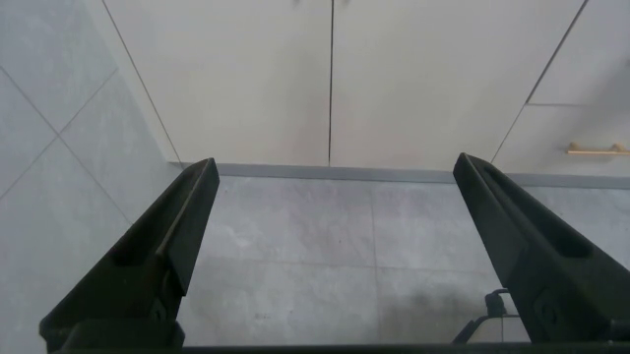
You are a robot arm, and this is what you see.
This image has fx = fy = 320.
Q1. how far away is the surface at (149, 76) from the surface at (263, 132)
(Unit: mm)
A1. Around 278 millimetres, point to point.

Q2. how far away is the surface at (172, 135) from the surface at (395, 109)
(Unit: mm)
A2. Around 557 millimetres, point to point.

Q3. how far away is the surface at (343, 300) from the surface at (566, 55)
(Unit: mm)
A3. Around 695 millimetres, point to point.

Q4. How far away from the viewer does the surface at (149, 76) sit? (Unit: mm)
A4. 681 millimetres or so.

